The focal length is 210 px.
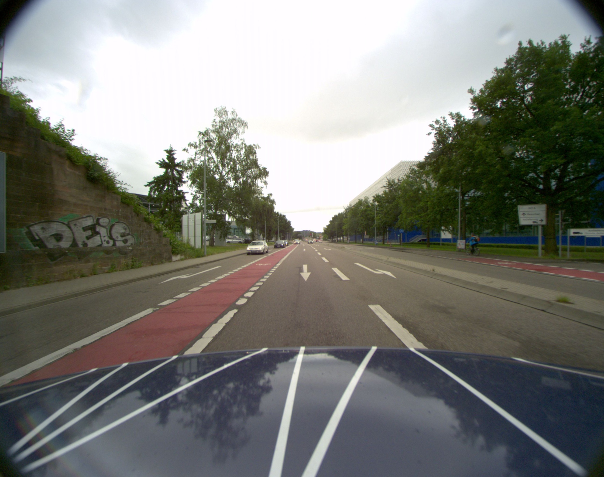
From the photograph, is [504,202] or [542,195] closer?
[542,195]

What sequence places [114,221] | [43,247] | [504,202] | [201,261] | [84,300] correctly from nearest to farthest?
[84,300] < [43,247] < [114,221] < [201,261] < [504,202]

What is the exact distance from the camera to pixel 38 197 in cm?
696

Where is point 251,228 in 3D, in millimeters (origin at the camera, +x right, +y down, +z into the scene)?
(-13262, -3153, 54124)

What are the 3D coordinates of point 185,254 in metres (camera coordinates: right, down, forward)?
(-8.67, 1.01, 15.58)

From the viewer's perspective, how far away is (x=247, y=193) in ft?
101

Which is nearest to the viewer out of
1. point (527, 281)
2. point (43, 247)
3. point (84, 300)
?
point (84, 300)

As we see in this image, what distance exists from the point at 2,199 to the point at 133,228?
4940mm

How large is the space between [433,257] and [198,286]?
19390 millimetres

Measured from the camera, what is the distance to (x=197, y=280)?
355 inches

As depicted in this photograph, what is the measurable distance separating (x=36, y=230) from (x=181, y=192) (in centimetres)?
2468

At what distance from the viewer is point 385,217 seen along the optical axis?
45.5m

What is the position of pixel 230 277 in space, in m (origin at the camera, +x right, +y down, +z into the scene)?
(-3.25, 1.64, 9.44)

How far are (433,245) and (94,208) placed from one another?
4962 cm

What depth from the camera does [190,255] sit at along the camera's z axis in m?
15.9

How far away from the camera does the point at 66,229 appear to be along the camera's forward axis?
306 inches

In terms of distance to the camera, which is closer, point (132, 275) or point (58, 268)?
point (58, 268)

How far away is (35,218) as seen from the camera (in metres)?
6.90

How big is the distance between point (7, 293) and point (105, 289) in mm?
2150

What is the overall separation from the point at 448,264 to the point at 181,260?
18.3 metres

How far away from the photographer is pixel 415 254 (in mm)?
23166

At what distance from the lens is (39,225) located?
22.9 feet

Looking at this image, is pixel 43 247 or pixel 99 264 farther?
pixel 99 264
